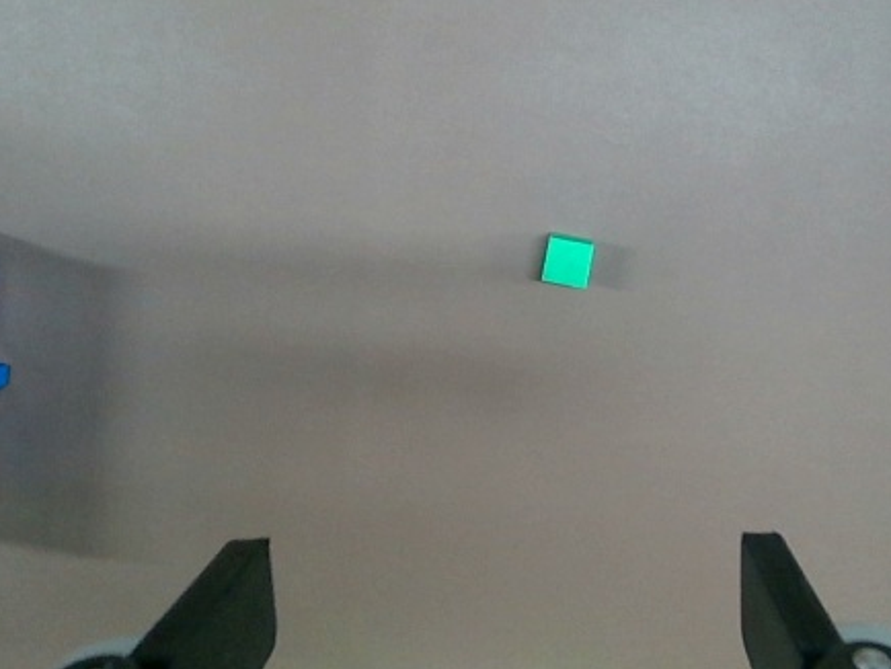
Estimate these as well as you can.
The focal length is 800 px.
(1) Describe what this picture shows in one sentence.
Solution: A small green cube sits on a plain greyish-beige surface, with a bit of something blue at the left edge and two dark gripper fingers at the bottom.
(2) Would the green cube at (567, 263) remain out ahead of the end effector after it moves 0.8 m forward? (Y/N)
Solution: N
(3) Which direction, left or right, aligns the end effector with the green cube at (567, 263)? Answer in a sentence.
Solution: The lateral correction needed for the green cube at (567, 263) is to the right.
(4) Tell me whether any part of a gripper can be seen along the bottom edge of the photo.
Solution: Yes, two dark gripper fingers can be seen at the bottom edge.
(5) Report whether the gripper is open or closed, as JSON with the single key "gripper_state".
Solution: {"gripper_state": "open"}
